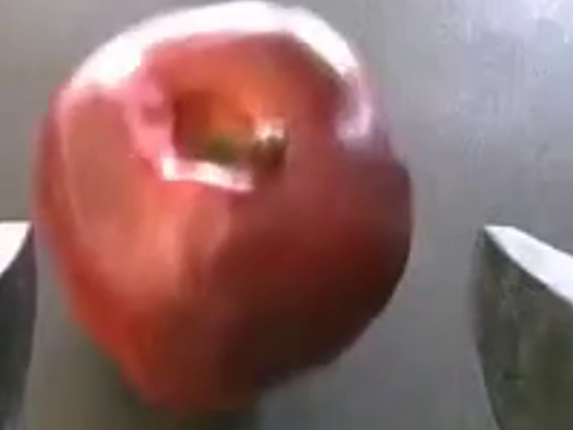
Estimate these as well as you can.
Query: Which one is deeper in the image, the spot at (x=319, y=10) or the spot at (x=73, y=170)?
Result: the spot at (x=319, y=10)
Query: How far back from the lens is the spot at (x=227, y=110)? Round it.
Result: approximately 14 cm
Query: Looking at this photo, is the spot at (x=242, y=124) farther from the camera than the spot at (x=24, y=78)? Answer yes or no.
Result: no
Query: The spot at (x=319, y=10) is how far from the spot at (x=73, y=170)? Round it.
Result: approximately 13 cm
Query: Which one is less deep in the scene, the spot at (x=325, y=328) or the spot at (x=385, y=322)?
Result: the spot at (x=325, y=328)
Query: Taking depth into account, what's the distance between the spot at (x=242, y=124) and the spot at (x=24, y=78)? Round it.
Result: approximately 11 cm
